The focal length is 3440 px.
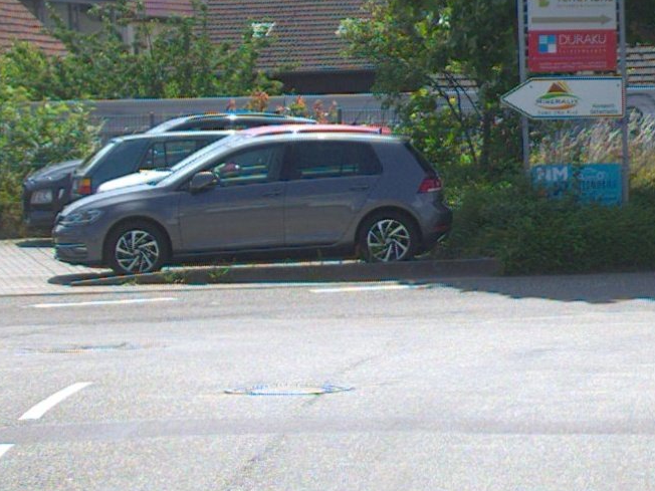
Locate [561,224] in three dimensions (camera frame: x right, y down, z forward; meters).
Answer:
(2.47, -0.22, 36.39)

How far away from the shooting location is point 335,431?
59.8ft

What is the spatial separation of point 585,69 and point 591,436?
24.7 meters

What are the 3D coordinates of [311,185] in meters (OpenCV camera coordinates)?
(-0.17, -0.63, 36.25)

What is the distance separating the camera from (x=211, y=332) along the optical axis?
28.0 metres

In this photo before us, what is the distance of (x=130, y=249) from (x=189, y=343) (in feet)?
32.1

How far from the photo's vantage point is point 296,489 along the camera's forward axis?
49.7ft

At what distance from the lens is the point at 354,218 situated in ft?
119

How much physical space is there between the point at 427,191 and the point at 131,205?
3.11 m

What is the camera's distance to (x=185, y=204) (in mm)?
36160

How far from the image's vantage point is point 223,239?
36.2m

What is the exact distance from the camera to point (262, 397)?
2039 cm

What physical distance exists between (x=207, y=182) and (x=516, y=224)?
344 centimetres

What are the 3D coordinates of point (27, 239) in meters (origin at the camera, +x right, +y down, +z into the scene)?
(-3.75, -0.08, 43.57)

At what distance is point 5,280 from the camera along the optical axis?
3557 cm

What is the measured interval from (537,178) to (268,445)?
25146mm

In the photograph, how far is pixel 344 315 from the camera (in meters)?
30.5
